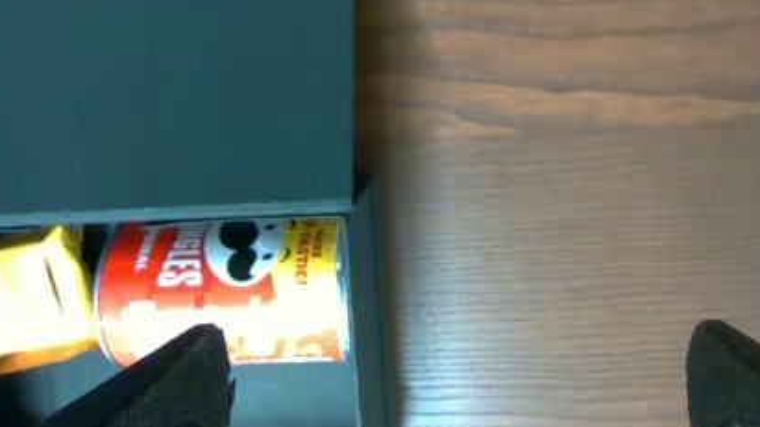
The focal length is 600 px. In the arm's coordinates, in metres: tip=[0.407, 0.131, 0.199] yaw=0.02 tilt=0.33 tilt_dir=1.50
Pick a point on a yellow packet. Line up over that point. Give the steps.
Yellow packet: pixel (24, 272)
Where the gripper would land: (439, 178)
Error right in the image: about -0.189 m
Error up in the image: about -0.038 m
Image right, in the arm's axes = (cos(yaw), sin(yaw)) = (cos(0.02), sin(0.02)) = (1.000, 0.020)
Image up, in the arm's axes = (-sin(yaw), cos(yaw)) = (-0.020, 1.000)
Move = error right * image right + error up * image up = -0.189 * (1.000, 0.020) + (-0.038) * (-0.020, 1.000) = (-0.188, -0.042) m
Target = tip + move = (0.407, 0.131) + (-0.188, -0.042) = (0.219, 0.089) m
Length of the move = sqrt((-0.188)^2 + (-0.042)^2) = 0.193 m
Lined up to begin with (within 0.02 m)? 0.193 >= 0.02, so no
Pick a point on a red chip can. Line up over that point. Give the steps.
Red chip can: pixel (239, 274)
Where the gripper would land: (439, 178)
Error right in the image: about -0.080 m
Error up in the image: about -0.028 m
Image right, in the arm's axes = (cos(yaw), sin(yaw)) = (cos(0.02), sin(0.02)) = (1.000, 0.020)
Image up, in the arm's axes = (-sin(yaw), cos(yaw)) = (-0.020, 1.000)
Move = error right * image right + error up * image up = -0.080 * (1.000, 0.020) + (-0.028) * (-0.020, 1.000) = (-0.079, -0.030) m
Target = tip + move = (0.407, 0.131) + (-0.079, -0.030) = (0.328, 0.101) m
Length of the move = sqrt((-0.079)^2 + (-0.030)^2) = 0.085 m
Lined up to begin with (within 0.02 m)? 0.085 >= 0.02, so no
